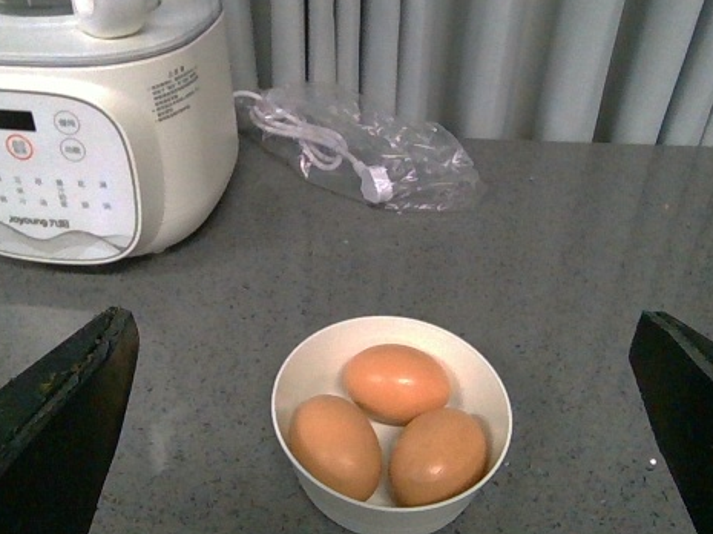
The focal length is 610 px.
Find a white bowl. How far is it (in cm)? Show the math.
Position in the image: (312, 370)
Endpoints: (307, 339), (470, 501)
Size in pixels = √((470 − 307)² + (501 − 339)²) = 230 px
Real size ≈ 11.6 cm
Distance = focal length × real size / size in pixels = 610 × 11.6 / 230 = 30.8 cm
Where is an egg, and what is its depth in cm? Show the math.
Position in the image: (437, 462)
Endpoints: (390, 469), (487, 440)
Size in pixels = √((487 − 390)² + (469 − 440)²) = 101 px
Real size ≈ 4.9 cm
Distance = focal length × real size / size in pixels = 610 × 4.9 / 101 = 29.6 cm
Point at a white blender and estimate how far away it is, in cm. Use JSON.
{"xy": [75, 112], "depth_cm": 37.5}
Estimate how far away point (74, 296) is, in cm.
43.9
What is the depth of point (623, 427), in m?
0.345
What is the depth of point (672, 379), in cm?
9.0
